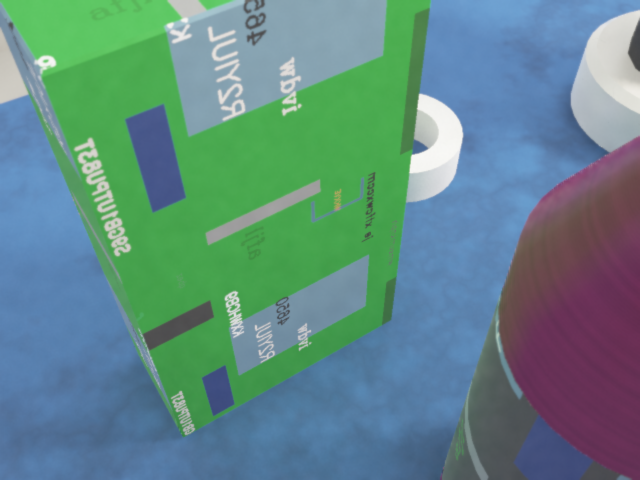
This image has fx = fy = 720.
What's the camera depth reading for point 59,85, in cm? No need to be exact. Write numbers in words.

Thirteen centimetres.

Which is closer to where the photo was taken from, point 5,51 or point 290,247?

Point 290,247.

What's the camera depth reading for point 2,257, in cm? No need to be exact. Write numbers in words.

Thirty-one centimetres.

